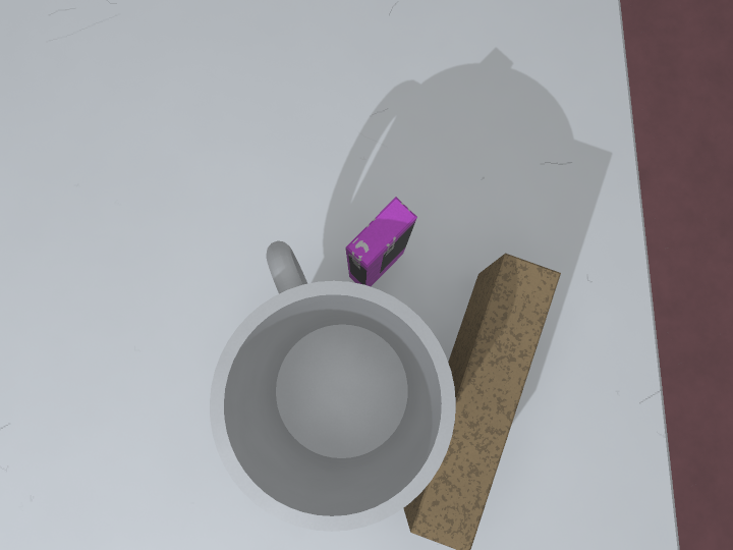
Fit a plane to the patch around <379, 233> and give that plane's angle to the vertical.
Approximately 90°
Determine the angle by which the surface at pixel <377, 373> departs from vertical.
Approximately 90°
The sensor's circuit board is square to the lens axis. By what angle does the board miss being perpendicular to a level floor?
Approximately 82°
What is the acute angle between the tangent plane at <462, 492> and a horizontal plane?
Approximately 0°
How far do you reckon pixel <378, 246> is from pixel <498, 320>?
Approximately 6cm
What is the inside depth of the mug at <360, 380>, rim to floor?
Approximately 11cm
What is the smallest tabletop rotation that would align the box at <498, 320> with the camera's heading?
Approximately 16°
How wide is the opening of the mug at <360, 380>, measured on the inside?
Approximately 7cm
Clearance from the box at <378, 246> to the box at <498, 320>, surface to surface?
Approximately 4cm
